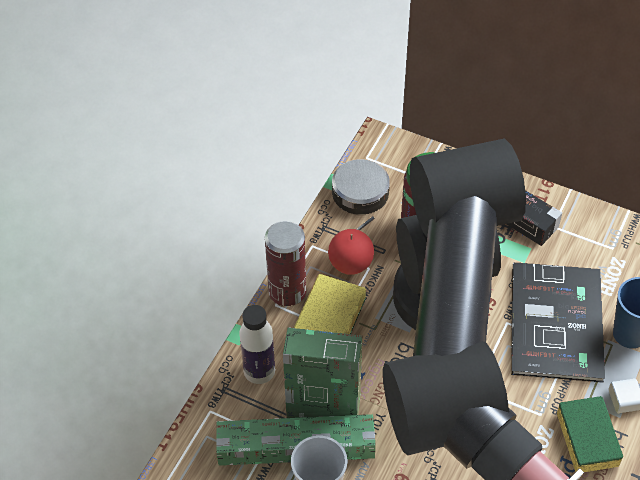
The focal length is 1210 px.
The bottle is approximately four centimetres in width.
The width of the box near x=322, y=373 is nine centimetres.
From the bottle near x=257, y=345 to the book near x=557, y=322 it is forty-two centimetres.
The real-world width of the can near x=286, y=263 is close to five centimetres.
